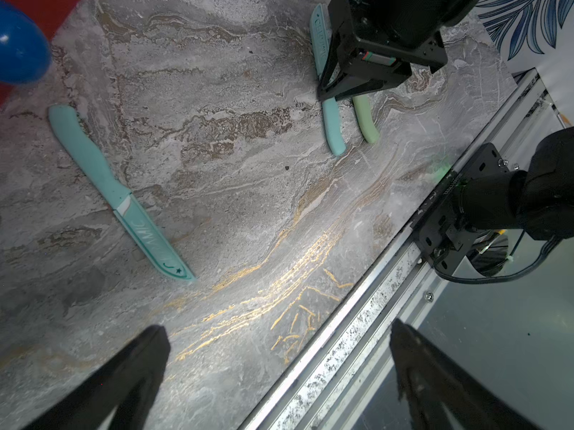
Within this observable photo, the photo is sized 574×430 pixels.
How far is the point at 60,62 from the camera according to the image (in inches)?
7.40

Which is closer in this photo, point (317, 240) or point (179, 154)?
point (179, 154)

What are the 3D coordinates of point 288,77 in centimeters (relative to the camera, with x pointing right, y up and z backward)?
(0.1, 14.1, -25.6)

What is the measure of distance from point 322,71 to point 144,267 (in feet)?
0.795

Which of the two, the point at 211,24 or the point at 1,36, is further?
the point at 211,24

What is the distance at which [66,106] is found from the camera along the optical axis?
184mm

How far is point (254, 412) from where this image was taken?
0.226 m

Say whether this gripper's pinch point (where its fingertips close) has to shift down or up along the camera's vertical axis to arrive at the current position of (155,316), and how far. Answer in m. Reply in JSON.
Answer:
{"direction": "down", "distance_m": 0.034}

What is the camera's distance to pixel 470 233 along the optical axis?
12.32 inches

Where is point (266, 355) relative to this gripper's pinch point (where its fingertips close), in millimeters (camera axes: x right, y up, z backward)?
(-17, -78, -135)

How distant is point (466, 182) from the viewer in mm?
319

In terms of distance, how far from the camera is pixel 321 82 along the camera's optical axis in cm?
25.0

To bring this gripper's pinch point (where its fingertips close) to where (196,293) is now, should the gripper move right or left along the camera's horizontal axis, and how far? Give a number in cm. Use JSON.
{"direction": "left", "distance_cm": 7.8}

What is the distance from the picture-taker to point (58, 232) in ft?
0.601

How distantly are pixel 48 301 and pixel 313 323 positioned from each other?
22.2cm

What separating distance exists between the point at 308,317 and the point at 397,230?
143 millimetres

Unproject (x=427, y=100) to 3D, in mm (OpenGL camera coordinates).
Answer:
(191, 147, -325)

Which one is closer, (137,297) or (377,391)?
(137,297)

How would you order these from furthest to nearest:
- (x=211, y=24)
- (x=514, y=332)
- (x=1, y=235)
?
(x=514, y=332)
(x=211, y=24)
(x=1, y=235)

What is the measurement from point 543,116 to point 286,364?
54.4 cm

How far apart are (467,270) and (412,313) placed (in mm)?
98

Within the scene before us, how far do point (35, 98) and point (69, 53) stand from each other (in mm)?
45

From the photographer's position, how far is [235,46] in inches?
9.38

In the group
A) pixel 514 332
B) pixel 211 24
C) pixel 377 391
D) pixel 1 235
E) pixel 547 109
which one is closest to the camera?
pixel 1 235

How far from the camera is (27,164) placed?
0.178 meters

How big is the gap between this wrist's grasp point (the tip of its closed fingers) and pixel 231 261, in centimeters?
13.8

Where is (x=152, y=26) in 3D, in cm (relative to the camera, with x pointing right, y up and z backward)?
(-12.5, 16.4, -21.3)
